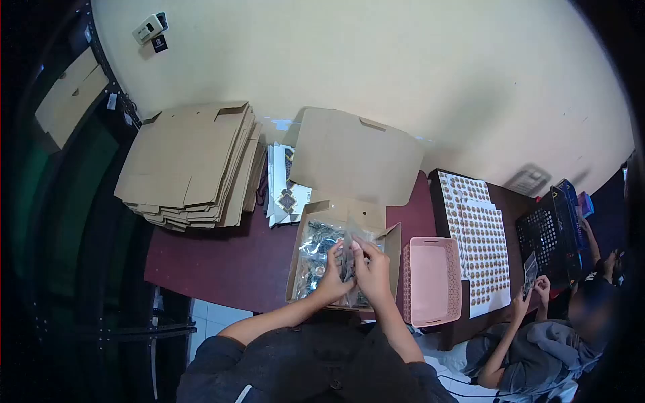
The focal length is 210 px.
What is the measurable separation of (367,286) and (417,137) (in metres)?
0.62

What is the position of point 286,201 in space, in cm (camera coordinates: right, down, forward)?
(-13.9, -1.3, 72.1)

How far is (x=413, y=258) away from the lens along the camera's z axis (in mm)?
640

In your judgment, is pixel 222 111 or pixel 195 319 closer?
pixel 222 111

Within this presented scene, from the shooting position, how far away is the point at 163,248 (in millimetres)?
626

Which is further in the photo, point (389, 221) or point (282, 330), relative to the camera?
point (389, 221)

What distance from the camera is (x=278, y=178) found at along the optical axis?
0.74 metres

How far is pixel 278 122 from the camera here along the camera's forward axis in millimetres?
715

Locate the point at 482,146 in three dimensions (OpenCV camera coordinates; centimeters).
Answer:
(63.6, -23.8, 63.2)

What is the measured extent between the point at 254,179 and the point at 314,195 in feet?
0.79

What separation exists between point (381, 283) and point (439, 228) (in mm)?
577

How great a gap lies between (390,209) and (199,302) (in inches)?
53.79

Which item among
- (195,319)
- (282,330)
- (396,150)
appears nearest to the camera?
(282,330)

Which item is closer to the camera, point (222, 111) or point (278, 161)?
point (222, 111)

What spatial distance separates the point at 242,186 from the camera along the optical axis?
0.58 m

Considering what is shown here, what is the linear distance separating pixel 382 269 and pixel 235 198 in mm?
448

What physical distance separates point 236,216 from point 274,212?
0.543 feet

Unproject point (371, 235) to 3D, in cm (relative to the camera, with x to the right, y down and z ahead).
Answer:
(16.5, 11.2, 72.9)

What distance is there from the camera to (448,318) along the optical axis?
0.59 metres

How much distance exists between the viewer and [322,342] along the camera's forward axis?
27.6 cm

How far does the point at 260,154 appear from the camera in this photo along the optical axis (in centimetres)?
78.2

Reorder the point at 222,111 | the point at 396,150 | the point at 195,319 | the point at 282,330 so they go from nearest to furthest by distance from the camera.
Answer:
the point at 282,330
the point at 222,111
the point at 396,150
the point at 195,319

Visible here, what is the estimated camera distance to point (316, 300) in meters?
0.40
